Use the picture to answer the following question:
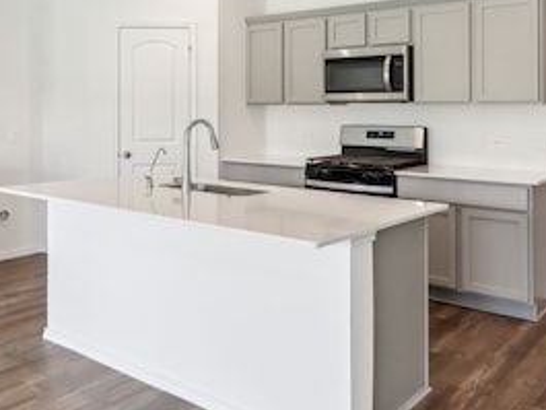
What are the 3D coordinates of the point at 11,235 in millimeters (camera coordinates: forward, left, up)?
(5701, 2303, -257)

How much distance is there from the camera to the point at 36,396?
3106 mm

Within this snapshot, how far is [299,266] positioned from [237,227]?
33 cm

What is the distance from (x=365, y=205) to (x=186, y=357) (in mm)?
1093

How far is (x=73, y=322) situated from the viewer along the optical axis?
3685mm

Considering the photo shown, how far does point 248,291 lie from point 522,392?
1.42m

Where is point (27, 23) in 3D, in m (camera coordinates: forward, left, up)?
(5.59, 2.20, 1.63)

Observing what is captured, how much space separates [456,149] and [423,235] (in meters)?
2.21

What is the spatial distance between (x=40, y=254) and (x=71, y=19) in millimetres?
2115

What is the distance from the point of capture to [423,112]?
204 inches

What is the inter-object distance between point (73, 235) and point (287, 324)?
1.53 m

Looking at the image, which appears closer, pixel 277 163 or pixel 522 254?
pixel 522 254

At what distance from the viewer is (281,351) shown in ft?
9.01

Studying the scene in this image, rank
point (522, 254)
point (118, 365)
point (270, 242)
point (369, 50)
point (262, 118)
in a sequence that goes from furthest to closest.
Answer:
point (262, 118), point (369, 50), point (522, 254), point (118, 365), point (270, 242)

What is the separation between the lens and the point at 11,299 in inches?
180

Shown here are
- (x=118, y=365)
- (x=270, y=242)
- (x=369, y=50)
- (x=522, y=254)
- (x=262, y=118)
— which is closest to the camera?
(x=270, y=242)

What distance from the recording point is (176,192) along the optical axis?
3421 mm

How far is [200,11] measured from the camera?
17.7 ft

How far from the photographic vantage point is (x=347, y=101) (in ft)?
17.2

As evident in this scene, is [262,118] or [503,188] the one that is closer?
[503,188]

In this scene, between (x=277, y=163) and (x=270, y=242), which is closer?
(x=270, y=242)

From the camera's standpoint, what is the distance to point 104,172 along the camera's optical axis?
5.50 m

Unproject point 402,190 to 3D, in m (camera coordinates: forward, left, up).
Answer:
(4.58, -0.89, 0.12)
